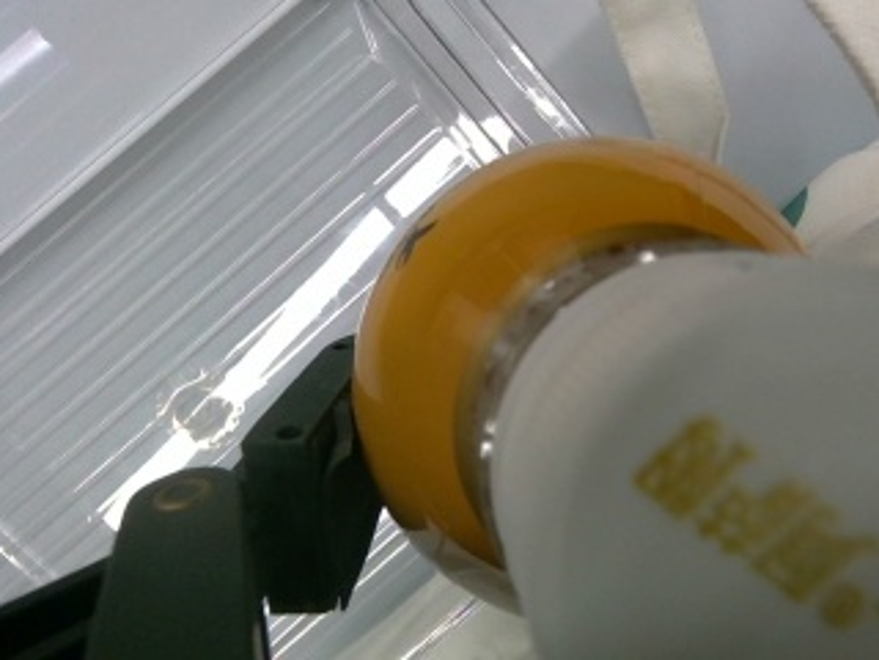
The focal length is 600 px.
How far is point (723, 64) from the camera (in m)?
0.195
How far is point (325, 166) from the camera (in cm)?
18.8
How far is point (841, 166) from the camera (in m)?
0.164
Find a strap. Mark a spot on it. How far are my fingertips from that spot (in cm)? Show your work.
Where the fingertips would meet: at (572, 369), depth ≈ 11.4 cm
Strap: at (666, 48), depth ≈ 17.0 cm
Ahead = object depth - fingertip depth = 17.0 - 11.4 = 5.6 cm
Right of the fingertips ≈ 3.2 cm
Down from the fingertips ≈ -8.8 cm
Straight-line distance = √(ahead² + right² + down²) = √(5.6² + 3.2² + (-8.8)²) = 10.9 cm
